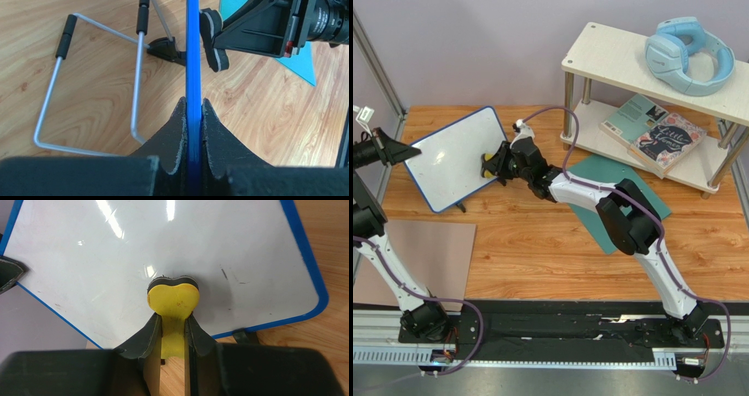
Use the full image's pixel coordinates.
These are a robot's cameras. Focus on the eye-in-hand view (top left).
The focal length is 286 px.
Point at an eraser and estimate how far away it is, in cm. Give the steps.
Position in the image: (210, 39)
Edges: (207, 8), (218, 71)
Apparent span = √((218 - 207)² + (71 - 8)²) = 64 px
True span ≈ 7.1 cm
Distance from the camera = focal length × true span / apparent span = 286 × 7.1 / 64 = 31.7 cm
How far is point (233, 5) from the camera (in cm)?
57.1
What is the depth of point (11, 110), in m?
0.257
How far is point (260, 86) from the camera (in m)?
0.523
